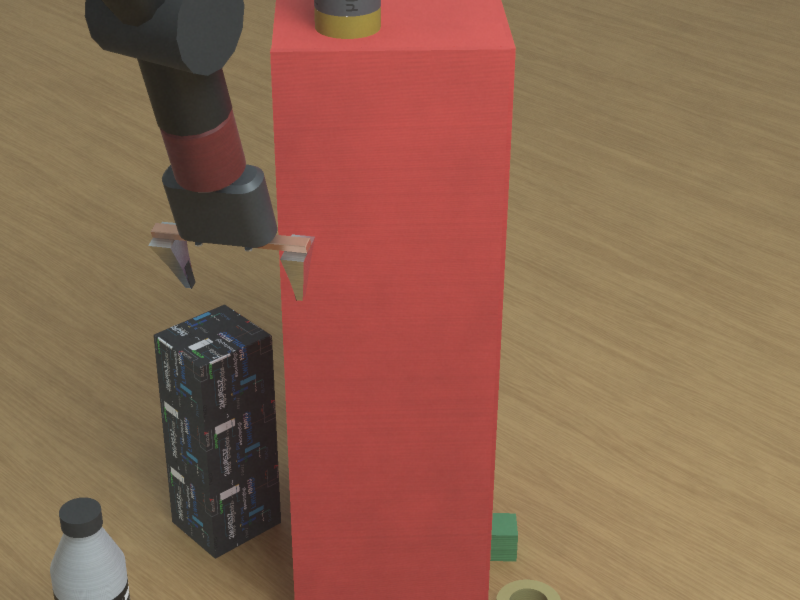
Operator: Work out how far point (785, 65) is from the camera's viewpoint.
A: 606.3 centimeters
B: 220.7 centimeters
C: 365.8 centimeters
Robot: B
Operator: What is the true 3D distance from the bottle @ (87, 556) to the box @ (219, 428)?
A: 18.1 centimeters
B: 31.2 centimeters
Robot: A
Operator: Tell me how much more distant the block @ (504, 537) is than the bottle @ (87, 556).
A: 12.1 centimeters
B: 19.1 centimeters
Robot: B
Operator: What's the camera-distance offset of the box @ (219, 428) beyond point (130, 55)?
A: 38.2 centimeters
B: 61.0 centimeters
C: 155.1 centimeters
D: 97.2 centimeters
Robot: A
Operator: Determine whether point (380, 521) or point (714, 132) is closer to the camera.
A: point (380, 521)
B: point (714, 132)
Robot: A
